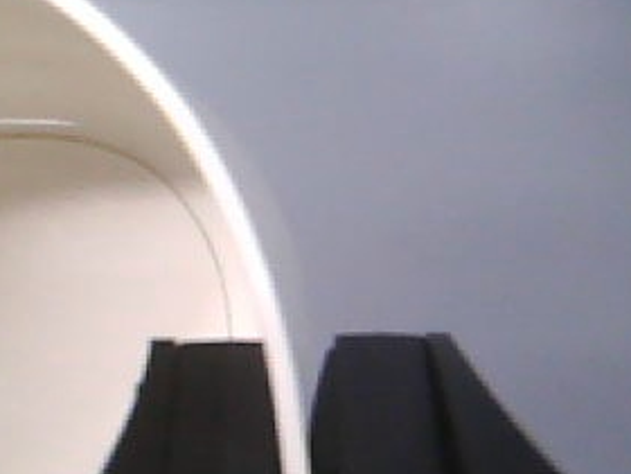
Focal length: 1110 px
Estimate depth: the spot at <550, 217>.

1162 mm.

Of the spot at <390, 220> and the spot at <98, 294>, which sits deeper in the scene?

The spot at <390, 220>.

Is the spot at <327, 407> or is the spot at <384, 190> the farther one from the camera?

The spot at <384, 190>.

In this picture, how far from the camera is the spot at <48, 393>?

196 mm.

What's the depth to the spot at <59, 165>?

190 mm.

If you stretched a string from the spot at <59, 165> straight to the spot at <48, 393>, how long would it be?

39 mm.

